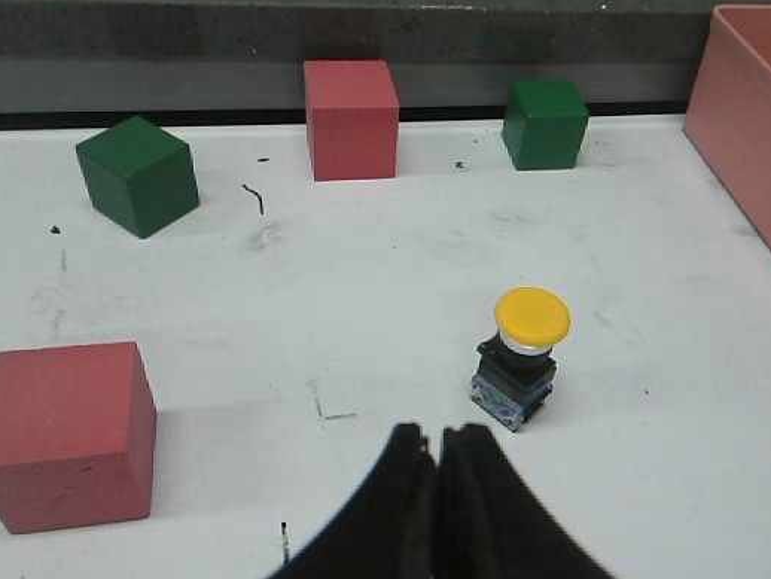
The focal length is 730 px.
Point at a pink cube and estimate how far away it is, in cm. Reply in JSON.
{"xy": [63, 451], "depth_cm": 29.5}
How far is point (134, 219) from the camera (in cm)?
45.2
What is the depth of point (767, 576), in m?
0.358
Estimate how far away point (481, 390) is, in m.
0.398
